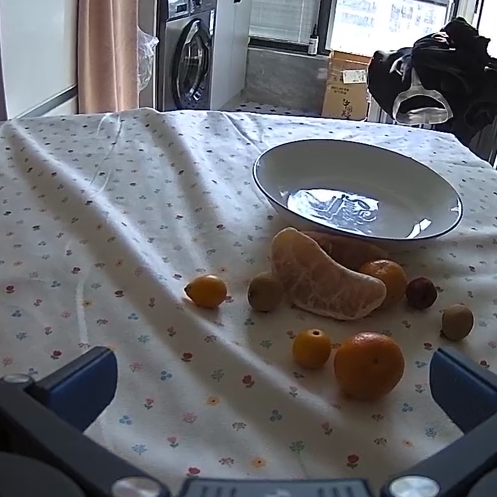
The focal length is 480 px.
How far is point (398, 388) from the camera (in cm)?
29.8
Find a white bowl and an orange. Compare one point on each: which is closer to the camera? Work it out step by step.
White bowl: pixel (349, 188), depth ≈ 51.1 cm
Orange: pixel (367, 360), depth ≈ 27.7 cm
Depths: 27.7 < 51.1
Answer: orange
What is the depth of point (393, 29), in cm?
276.3
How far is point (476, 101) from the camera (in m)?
1.27
